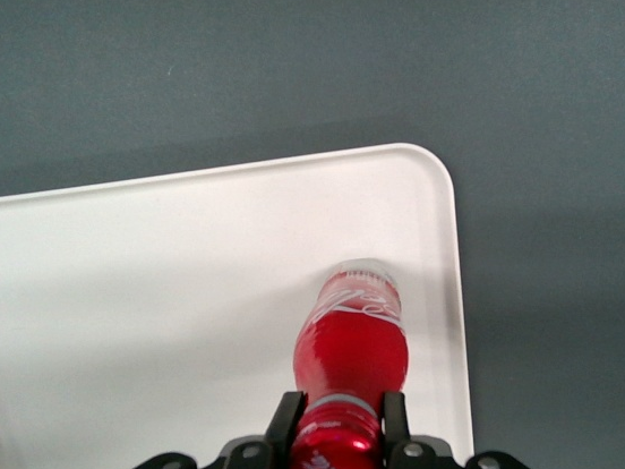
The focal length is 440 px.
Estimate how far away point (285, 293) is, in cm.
30.9
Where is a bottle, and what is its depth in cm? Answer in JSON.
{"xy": [351, 348], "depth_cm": 16.8}
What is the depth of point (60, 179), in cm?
29.0
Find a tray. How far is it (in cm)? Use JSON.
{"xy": [157, 297], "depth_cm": 30.8}
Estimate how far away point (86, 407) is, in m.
0.330
